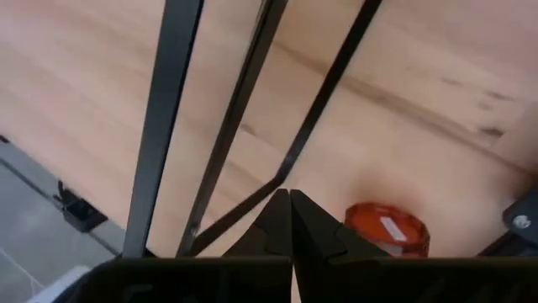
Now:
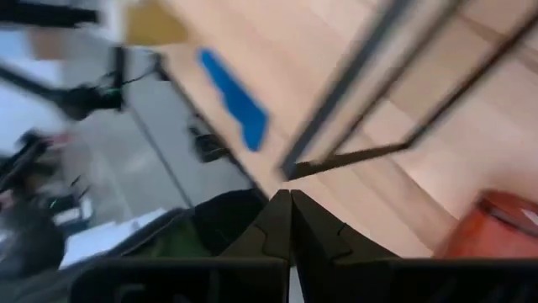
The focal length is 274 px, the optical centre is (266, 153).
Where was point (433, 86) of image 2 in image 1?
[285, 117]
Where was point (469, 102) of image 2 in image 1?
[318, 128]
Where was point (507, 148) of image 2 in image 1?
[358, 164]
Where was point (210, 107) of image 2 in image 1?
[76, 166]
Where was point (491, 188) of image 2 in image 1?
[354, 204]
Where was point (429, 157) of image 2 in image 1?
[301, 183]
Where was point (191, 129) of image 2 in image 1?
[55, 197]
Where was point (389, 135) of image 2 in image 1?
[262, 168]
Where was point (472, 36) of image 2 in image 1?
[302, 68]
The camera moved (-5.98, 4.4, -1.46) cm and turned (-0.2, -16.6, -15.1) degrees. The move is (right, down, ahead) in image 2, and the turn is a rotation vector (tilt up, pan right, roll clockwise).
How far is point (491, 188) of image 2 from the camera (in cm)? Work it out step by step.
Same point in image 1: (354, 204)
Lens distortion: small
Corrected for the turn = (354, 204) rotated by (0.2, 16.6, 15.1) degrees = (432, 246)
Shift in x = 432 − 491 = -59 px
Pixels from centre = 432 − 266 = 166 px
Depth = (focal length × move right − pixels from centre × move ahead) / shift = (274 × (-5.98) − 166 × (-1.46)) / (-59) = (-1638.52 − (-242.36)) / (-59) = -1396.16 / (-59) = 23.7 cm
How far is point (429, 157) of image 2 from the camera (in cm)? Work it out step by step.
Same point in image 1: (301, 183)
Lens distortion: small
Corrected for the turn = (301, 183) rotated by (0.2, 16.6, 15.1) degrees = (376, 204)
Shift in x = 376 − 429 = -53 px
Pixels from centre = 376 − 266 = 110 px
Depth = (focal length × move right − pixels from centre × move ahead) / shift = (274 × (-5.98) − 110 × (-1.46)) / (-53) = (-1638.52 − (-160.6)) / (-53) = -1477.92 / (-53) = 27.9 cm
